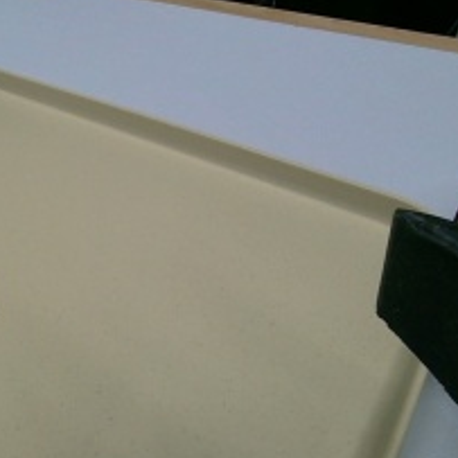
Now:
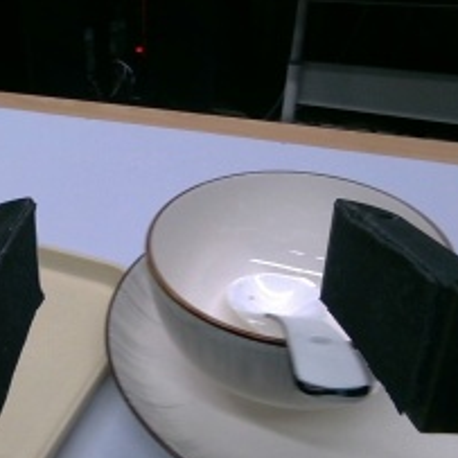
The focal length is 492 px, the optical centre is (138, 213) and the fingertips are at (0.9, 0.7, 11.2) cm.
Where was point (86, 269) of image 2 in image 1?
[354, 199]
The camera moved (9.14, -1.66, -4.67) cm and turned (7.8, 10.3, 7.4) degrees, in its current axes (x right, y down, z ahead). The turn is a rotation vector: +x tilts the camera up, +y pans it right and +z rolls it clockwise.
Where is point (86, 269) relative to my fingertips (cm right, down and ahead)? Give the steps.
Match in image 1: (354, 199)
Lens distortion: small
Corrected for the turn = (354, 199) rotated by (-7.8, -10.3, -7.4) degrees = (257, 244)
Shift in x = 257 - 86 = 171 px
Pixels from centre = 257 - 138 = 119 px
Depth = (focal length * move right - pixels from centre * move ahead) / shift = (492 * 9.14 - 119 * (-4.67)) / 171 = (4496.88 - (-555.73)) / 171 = 5052.61 / 171 = 29.5 cm
Right of the camera = (x - centre x) * depth / focal length = (86 - 138) * 29.5 / 492 = -3.1 cm
Down from the camera = (y - centre y) * depth / focal length = (269 - 213) * 29.5 / 492 = 3.4 cm
Offset = (right, down, depth) - fingertips = (-3.1, 3.4, 29.5) - (0.9, 0.7, 11.2) = (-4.0, 2.7, 18.3) cm
Would closing now pinch that exact spot? no
